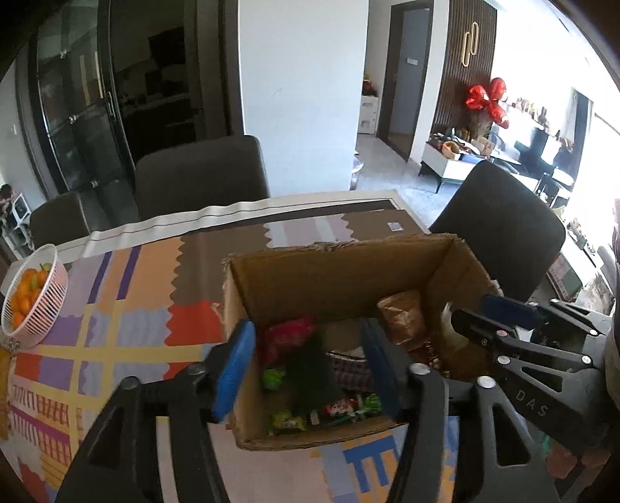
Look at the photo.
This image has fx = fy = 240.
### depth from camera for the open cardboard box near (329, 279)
22.9 centimetres

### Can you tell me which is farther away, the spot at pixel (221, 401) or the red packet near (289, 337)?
the red packet near (289, 337)

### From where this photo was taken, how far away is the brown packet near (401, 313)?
25.8 centimetres

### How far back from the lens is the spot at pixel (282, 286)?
22.6 centimetres

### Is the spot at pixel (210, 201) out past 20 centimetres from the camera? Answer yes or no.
yes

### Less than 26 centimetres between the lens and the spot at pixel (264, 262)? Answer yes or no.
yes

